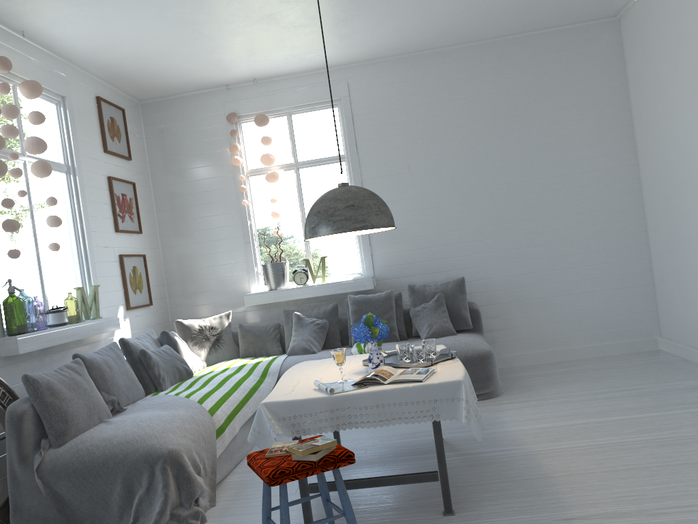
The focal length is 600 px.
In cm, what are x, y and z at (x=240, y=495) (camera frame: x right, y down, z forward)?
(-71, 146, 396)

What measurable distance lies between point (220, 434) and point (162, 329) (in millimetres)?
3033

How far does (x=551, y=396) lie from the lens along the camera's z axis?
5323mm

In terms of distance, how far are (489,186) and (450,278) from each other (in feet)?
3.68

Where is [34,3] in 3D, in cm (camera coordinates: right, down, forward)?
(-238, -203, 457)

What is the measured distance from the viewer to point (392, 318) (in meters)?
6.35

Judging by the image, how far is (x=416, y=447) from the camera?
14.6 feet

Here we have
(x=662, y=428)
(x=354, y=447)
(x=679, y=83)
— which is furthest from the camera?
(x=679, y=83)

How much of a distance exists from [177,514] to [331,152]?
4.62 meters

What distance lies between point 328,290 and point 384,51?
8.94 ft

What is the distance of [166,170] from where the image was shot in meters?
7.24

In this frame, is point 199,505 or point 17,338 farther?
point 17,338

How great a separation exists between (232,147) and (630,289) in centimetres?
478

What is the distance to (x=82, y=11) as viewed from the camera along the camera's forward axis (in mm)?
4791

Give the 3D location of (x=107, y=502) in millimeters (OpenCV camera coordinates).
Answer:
(-1449, 1375, 3623)

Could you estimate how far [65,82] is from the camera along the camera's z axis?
5.66 metres

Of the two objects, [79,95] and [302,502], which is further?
[79,95]

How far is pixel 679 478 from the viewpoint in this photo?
3286mm

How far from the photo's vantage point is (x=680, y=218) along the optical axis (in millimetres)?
5783

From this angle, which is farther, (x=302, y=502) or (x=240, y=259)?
(x=240, y=259)

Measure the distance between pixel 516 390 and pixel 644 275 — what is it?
2.23 meters

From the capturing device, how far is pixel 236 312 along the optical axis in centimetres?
720

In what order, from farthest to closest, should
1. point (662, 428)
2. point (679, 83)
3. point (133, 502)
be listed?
point (679, 83) → point (662, 428) → point (133, 502)
